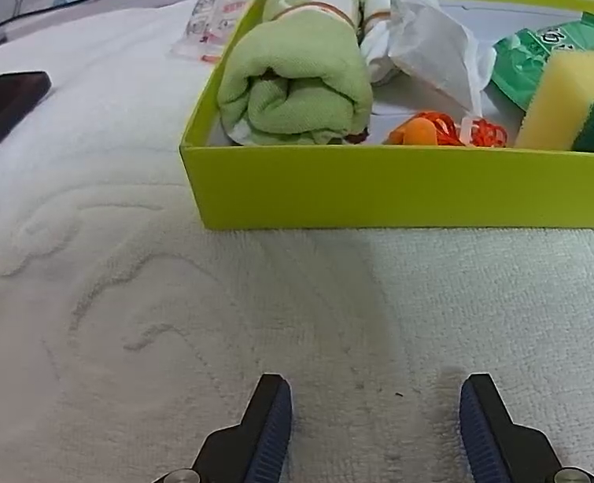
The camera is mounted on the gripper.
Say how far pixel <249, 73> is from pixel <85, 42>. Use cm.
Approximately 22.2 centimeters

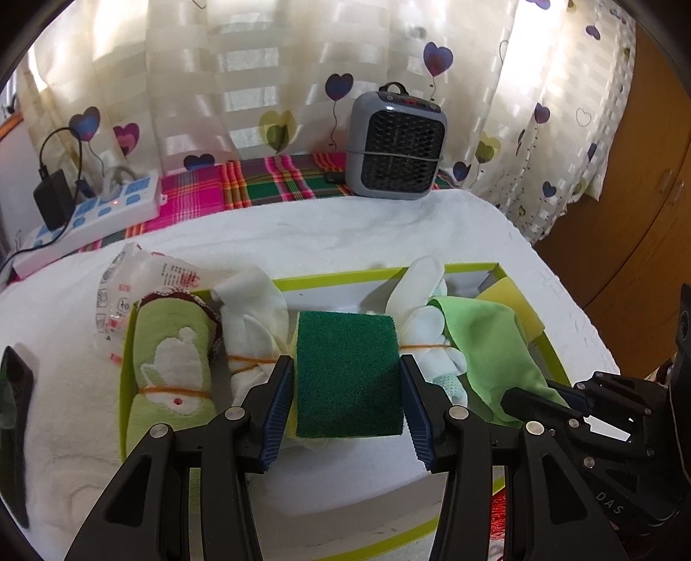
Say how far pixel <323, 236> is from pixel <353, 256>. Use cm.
Approximately 3.7 centimeters

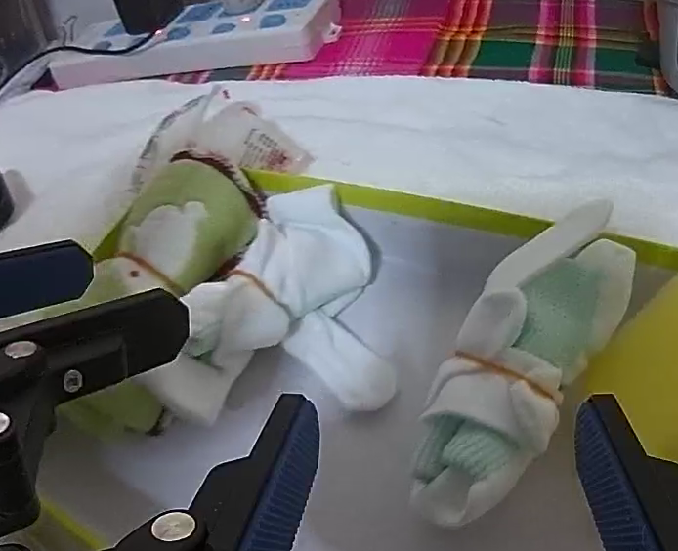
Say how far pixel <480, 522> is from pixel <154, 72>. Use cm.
Approximately 39.6 centimeters

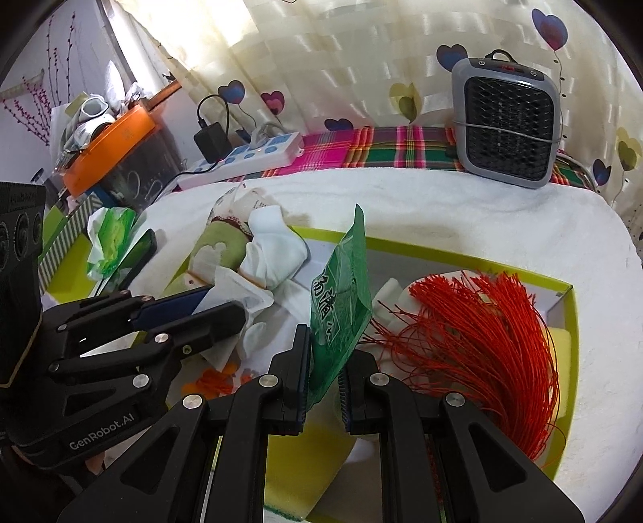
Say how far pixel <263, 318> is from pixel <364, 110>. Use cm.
Approximately 34.1 centimeters

